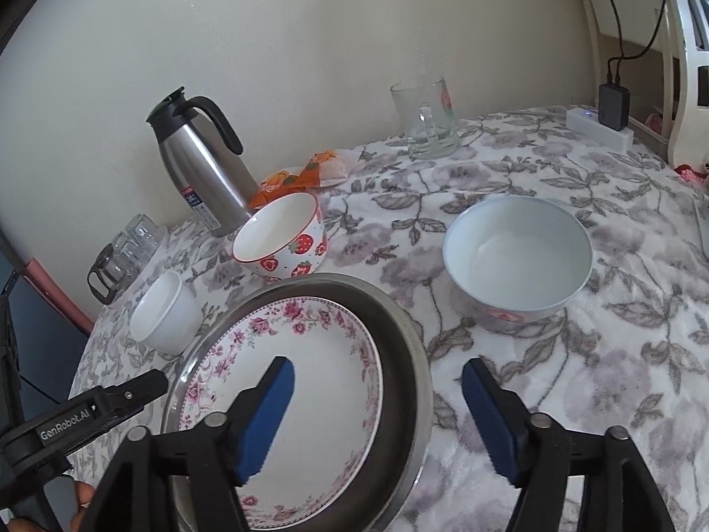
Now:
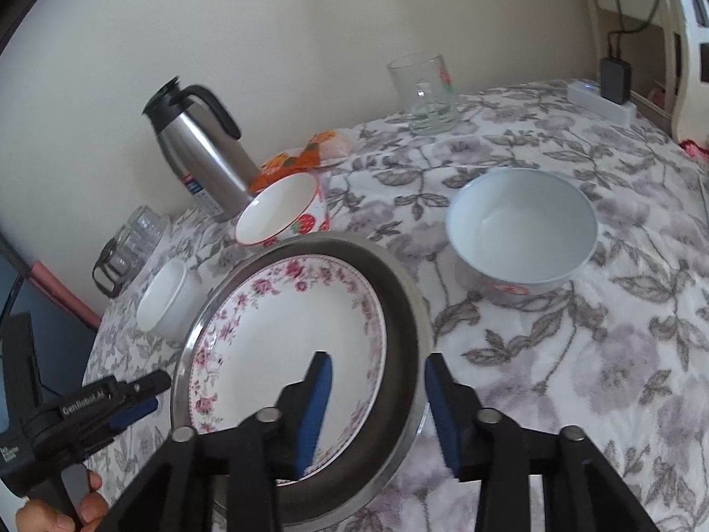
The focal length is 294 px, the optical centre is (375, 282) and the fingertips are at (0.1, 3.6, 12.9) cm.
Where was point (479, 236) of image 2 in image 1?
[475, 263]
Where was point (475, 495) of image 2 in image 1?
[466, 516]
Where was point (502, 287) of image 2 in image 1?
[496, 314]
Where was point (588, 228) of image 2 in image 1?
[583, 255]
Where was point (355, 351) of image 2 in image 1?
[351, 399]
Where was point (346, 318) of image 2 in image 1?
[344, 364]
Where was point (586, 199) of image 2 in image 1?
[581, 226]
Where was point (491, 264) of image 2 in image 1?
[486, 290]
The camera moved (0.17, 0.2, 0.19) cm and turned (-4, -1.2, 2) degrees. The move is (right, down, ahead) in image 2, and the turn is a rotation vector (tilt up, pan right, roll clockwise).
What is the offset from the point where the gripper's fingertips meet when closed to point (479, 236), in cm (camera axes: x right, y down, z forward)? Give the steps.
In image 1: (475, 263)
Lens distortion: small
Without the rotation = (475, 263) rotated by (4, 1.2, -2) degrees = (482, 238)
Shift in x = 482 - 479 = 3 px, too small to triangulate
Depth ≈ 22.0 cm
Right of the camera ≈ 8.3 cm
Down from the camera ≈ -3.6 cm
From the fingertips = (right, down, depth) - fingertips = (8.3, -3.6, 22.0) - (0.1, 3.6, 12.9) = (8.2, -7.2, 9.1) cm
Between the fingers? no
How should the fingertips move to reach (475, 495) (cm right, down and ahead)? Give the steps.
In image 1: (466, 516)
Lens distortion: too large to triangulate
Depth ≈ 13.9 cm
Right of the camera ≈ 6.2 cm
Down from the camera ≈ 13.2 cm
From the fingertips = (right, down, depth) - fingertips = (6.2, 13.2, 13.9) - (0.1, 3.6, 12.9) = (6.1, 9.6, 1.0) cm
Between the fingers? no
